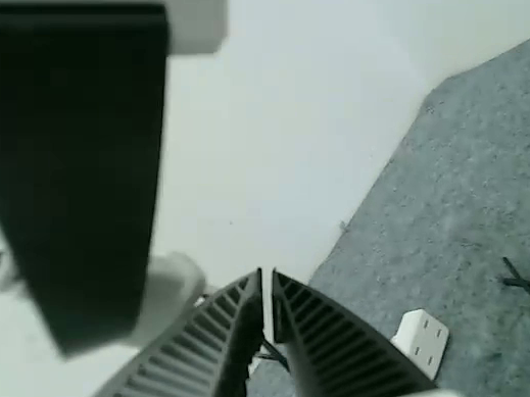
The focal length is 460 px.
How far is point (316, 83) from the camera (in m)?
0.654
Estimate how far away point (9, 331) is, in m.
0.423
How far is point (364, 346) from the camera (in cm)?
9.4
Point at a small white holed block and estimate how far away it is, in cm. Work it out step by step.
Pixel: (422, 337)
Edge pixels: (401, 318), (442, 356)
Span in pixels = sqrt((442 - 401)^2 + (356 - 318)^2) = 56 px
Physical span: about 3.9 cm
Depth = focal length * physical span / span in pixels = 460 * 3.9 / 56 = 32.0 cm
